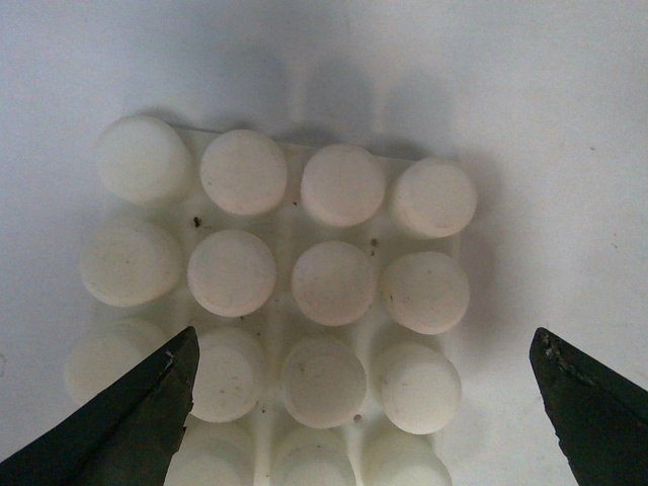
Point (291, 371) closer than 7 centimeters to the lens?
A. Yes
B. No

B

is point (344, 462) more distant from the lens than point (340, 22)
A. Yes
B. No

B

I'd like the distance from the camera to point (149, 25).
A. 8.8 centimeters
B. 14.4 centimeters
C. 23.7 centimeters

B

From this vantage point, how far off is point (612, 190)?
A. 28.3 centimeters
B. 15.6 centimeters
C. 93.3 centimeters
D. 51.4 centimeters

B

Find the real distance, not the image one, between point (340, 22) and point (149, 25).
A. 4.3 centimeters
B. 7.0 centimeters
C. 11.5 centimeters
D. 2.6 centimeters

B

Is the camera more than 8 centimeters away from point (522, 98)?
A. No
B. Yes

B

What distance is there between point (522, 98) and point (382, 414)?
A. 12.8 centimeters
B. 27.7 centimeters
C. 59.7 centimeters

A

